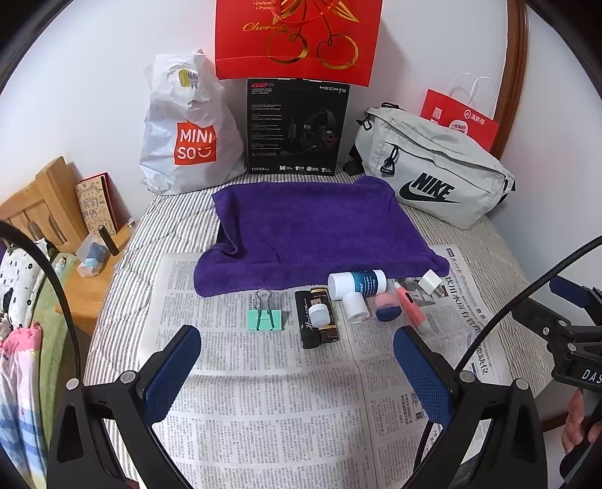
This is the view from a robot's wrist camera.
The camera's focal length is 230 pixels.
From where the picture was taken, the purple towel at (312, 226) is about 0.402 meters away.
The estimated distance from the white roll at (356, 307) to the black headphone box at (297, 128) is 0.387 meters.
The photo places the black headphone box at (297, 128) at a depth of 0.441 meters.
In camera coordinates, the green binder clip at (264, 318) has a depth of 0.272 meters.
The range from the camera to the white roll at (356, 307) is 0.276 meters.
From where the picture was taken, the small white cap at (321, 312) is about 0.266 meters away.
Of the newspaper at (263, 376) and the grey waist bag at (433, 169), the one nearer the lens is the newspaper.
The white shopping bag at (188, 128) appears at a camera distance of 0.345 meters.
